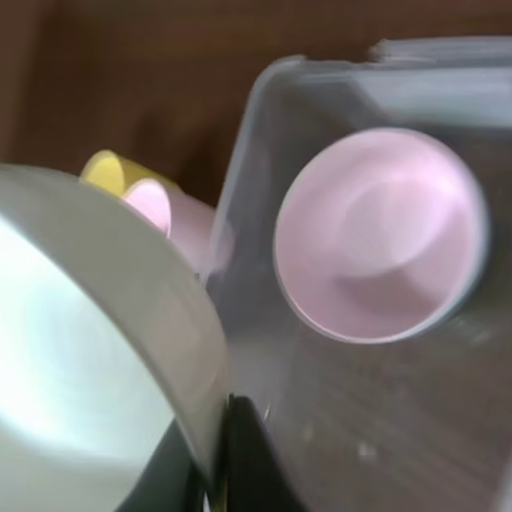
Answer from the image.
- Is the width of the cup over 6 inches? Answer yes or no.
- no
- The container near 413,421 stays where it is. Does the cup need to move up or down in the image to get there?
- down
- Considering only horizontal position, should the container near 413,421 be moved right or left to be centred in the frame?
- left
